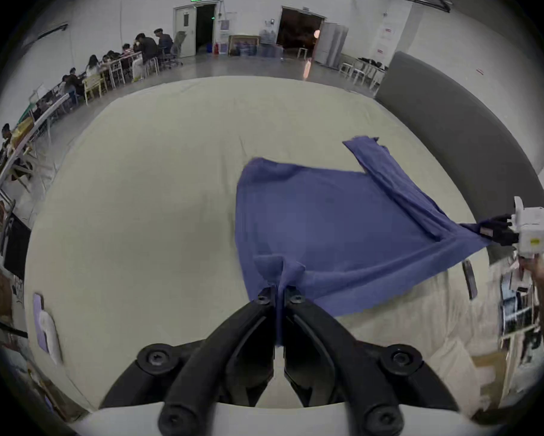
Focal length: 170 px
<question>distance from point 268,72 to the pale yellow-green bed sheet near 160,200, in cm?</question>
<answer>368.0 cm</answer>
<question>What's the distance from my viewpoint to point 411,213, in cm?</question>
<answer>I'd say 36.3 cm.</answer>
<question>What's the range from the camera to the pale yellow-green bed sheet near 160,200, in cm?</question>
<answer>About 30.8 cm from the camera.</answer>
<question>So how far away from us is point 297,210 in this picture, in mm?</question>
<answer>260 mm.</answer>
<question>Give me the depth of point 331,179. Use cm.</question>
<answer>It's roughly 33.5 cm from the lens.</answer>
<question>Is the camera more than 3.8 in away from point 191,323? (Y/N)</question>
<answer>Y.</answer>
